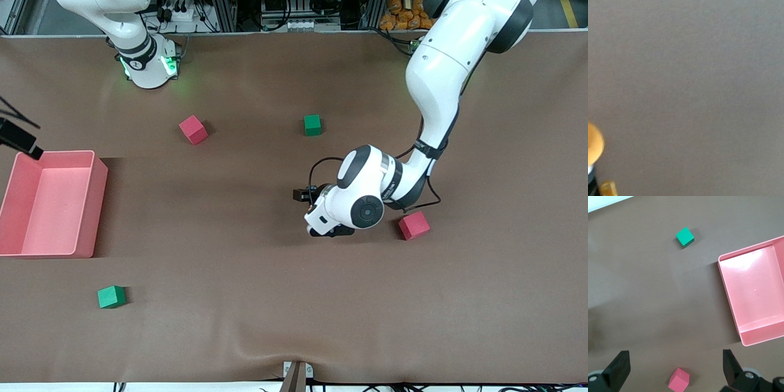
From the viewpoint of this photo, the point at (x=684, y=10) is 17.6 centimetres away.
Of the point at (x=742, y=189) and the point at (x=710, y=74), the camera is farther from the point at (x=742, y=189).
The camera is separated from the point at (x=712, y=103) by 20.7 centimetres.
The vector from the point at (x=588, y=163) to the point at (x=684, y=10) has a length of 8.1 centimetres.
